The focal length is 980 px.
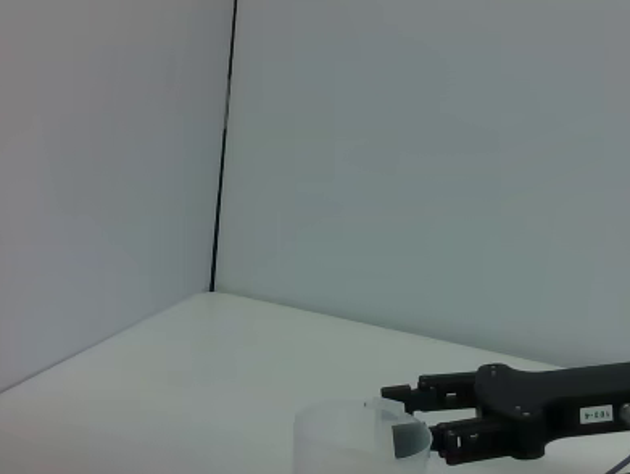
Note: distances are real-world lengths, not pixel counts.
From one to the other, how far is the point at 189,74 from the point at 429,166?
0.22 meters

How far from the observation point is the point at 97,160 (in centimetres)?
72.1

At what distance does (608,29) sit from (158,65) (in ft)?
1.15

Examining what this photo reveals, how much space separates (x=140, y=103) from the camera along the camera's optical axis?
0.77 m

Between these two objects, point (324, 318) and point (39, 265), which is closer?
point (39, 265)

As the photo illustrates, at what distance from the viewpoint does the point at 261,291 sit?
3.047 feet

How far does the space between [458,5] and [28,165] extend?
379mm

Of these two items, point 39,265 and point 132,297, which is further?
point 132,297

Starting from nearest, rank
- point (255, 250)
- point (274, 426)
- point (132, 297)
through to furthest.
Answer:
1. point (274, 426)
2. point (132, 297)
3. point (255, 250)

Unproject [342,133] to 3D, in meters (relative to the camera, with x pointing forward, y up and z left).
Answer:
(0.874, 0.092, -0.024)

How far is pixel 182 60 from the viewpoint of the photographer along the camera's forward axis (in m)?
0.82

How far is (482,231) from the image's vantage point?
0.85 metres

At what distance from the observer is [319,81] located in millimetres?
873

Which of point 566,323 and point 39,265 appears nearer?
point 39,265

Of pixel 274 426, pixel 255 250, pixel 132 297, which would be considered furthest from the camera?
pixel 255 250

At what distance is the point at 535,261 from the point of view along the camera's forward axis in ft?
2.75

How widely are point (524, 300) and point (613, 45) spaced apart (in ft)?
0.71

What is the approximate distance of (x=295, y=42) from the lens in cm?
87.4

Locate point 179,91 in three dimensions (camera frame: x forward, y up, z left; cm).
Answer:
(81.9, 12.1, 11.2)

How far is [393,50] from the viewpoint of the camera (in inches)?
33.33

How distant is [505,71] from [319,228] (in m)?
0.21

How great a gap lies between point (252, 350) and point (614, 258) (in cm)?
30.7

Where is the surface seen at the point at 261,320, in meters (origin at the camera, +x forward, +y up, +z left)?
(0.876, -0.075, 0.048)
